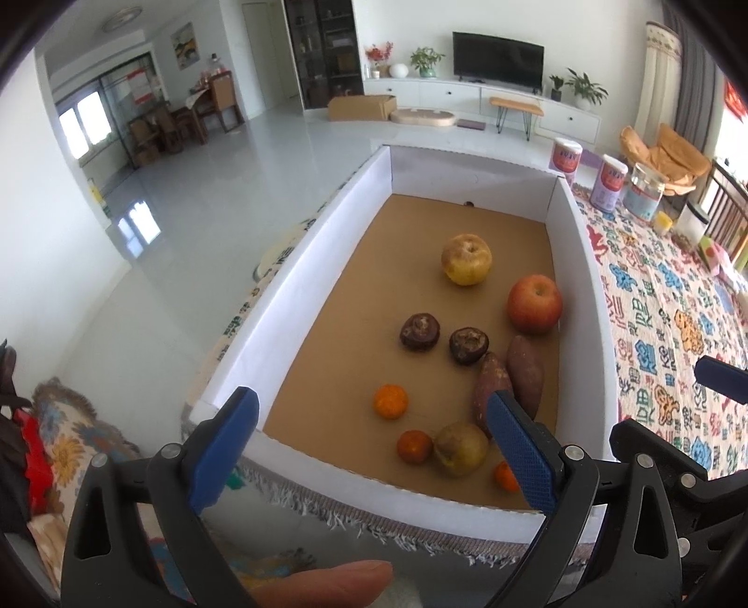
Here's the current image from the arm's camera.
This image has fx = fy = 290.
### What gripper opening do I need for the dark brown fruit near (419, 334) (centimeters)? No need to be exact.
about 4 centimeters

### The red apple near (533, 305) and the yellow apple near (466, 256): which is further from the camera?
the yellow apple

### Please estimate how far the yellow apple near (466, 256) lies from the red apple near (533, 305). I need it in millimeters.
about 96 millimeters

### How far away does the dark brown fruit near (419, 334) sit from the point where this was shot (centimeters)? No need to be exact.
about 29 centimeters

